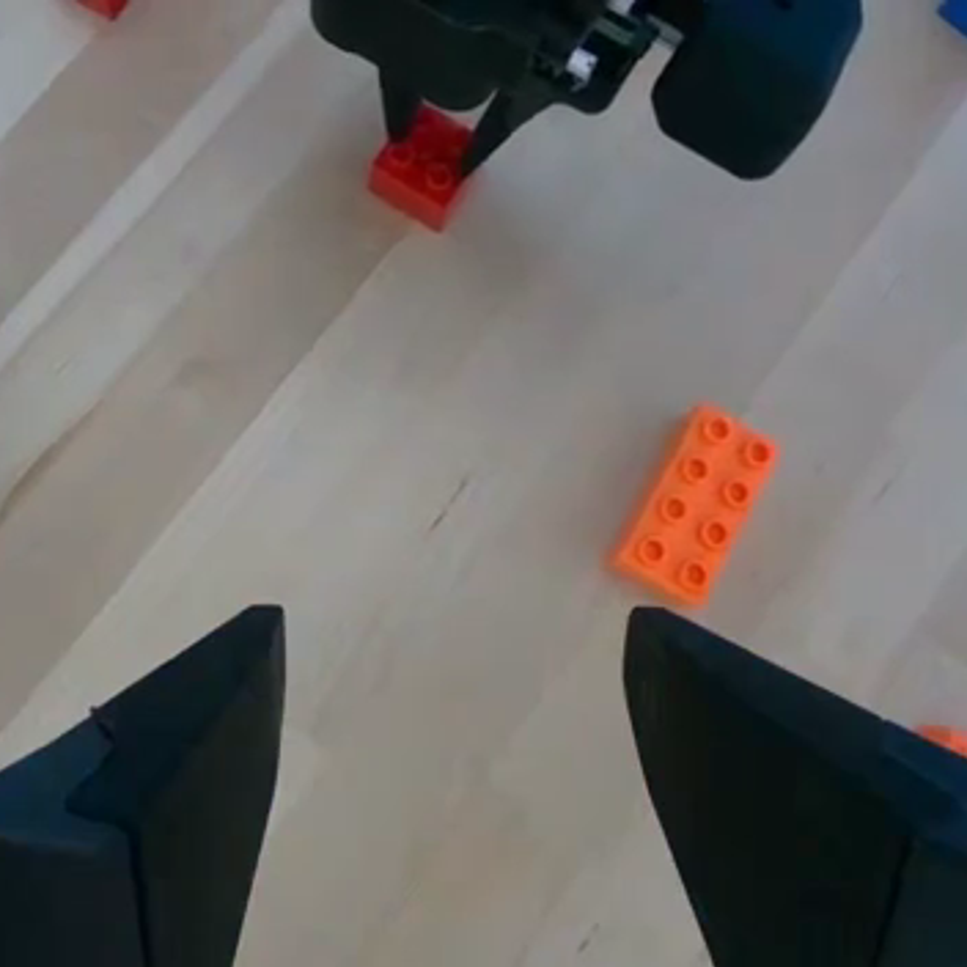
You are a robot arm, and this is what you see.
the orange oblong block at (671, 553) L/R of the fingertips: right
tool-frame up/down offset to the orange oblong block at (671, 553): down 0.06 metres
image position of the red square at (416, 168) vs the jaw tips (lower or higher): higher
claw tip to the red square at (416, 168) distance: 0.25 metres
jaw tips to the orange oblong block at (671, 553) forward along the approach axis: 0.18 metres
